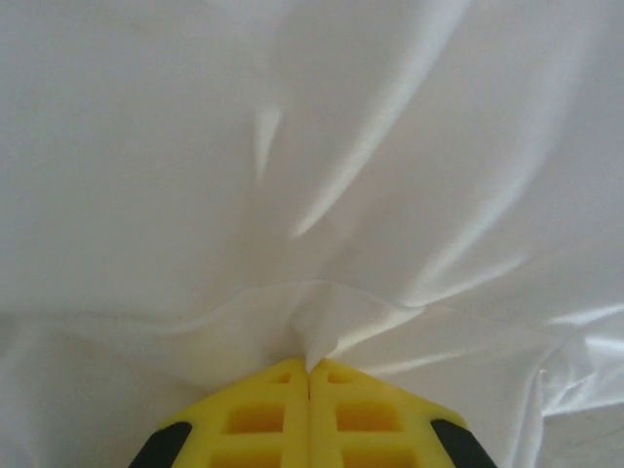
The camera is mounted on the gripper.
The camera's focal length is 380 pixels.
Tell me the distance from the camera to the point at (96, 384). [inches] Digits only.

4.0

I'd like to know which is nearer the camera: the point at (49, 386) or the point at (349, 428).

point at (349, 428)

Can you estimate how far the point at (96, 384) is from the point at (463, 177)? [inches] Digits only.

4.5

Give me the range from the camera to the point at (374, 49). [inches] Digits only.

3.5

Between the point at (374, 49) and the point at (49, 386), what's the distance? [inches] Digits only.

4.6

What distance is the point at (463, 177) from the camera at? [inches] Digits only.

4.1

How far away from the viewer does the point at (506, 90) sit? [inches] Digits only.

3.7

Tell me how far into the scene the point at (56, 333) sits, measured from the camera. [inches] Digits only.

3.9

